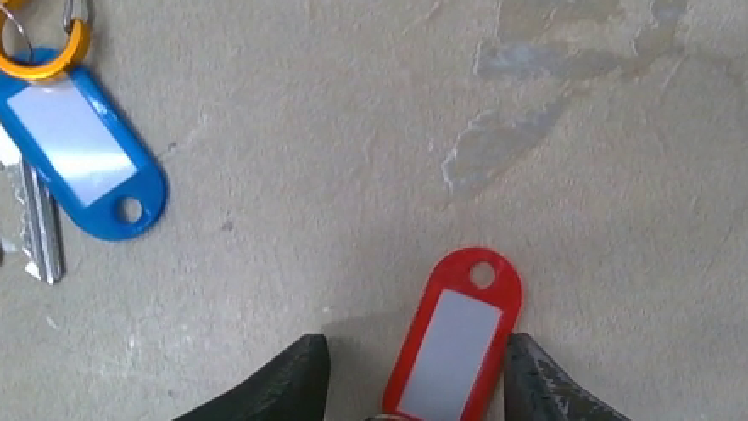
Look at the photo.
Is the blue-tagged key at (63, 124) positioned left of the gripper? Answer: yes
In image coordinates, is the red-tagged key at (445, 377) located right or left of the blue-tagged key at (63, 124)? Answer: right
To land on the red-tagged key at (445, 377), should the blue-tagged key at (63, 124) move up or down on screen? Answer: down
